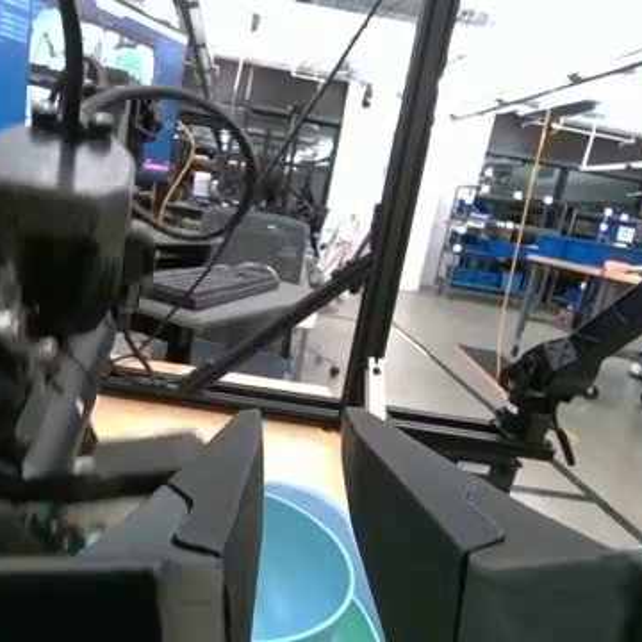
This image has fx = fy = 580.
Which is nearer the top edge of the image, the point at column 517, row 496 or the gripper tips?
The gripper tips.
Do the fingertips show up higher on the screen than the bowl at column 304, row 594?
Yes.
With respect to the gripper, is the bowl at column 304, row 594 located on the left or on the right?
Right.
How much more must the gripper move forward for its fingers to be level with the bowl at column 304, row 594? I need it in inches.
6.7 inches.
